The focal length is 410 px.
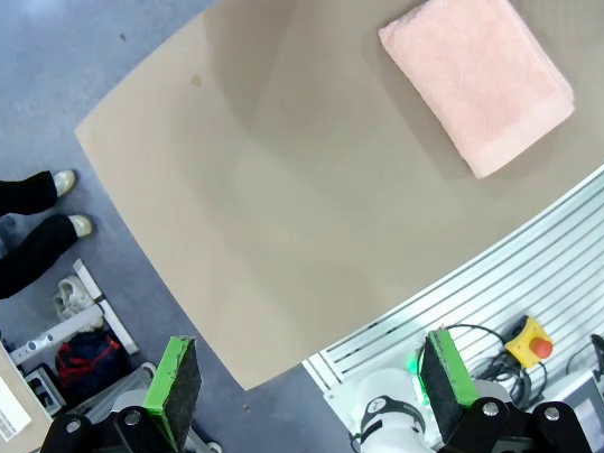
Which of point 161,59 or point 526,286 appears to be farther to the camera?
point 526,286

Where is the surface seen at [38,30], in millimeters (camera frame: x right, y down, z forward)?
(-1355, -1002, 1604)

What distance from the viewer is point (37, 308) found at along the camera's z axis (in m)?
1.779

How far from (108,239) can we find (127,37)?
905 millimetres

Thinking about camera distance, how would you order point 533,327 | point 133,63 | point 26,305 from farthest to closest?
point 26,305, point 133,63, point 533,327

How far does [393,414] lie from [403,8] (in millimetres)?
687

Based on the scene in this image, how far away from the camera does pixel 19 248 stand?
1.410 metres

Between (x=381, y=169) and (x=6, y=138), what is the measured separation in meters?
2.049

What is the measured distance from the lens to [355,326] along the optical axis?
663mm

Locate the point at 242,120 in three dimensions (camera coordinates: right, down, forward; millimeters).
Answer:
(-97, -171, 640)

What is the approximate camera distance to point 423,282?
63.5 centimetres

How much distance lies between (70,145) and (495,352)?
6.097ft

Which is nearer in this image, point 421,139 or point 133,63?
point 421,139

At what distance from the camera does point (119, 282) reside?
5.646ft

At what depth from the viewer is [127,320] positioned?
5.746 ft

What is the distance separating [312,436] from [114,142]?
62.92 inches

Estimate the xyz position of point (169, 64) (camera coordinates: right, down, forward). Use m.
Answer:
(-0.230, -0.280, 0.643)

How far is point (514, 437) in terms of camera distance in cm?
9.0

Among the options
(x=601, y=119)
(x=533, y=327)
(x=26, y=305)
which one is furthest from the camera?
(x=26, y=305)

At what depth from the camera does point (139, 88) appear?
657mm

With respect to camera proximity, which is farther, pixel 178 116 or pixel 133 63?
pixel 133 63

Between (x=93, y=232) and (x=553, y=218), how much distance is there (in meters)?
1.769

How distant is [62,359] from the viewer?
1.632m
